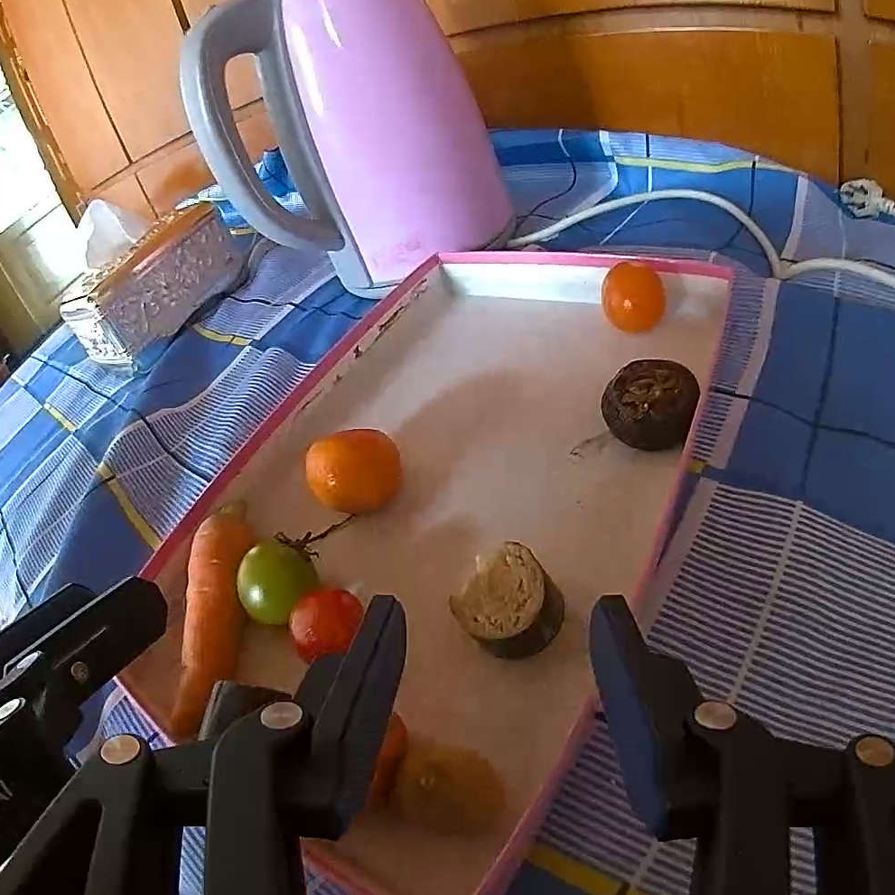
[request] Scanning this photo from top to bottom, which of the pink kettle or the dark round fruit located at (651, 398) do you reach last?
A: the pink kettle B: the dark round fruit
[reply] B
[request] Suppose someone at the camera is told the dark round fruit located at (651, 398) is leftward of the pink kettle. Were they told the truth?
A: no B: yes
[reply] A
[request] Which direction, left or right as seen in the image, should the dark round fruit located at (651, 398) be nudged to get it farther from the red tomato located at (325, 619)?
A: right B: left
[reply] A
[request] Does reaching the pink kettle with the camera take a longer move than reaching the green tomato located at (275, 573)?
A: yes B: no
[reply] A
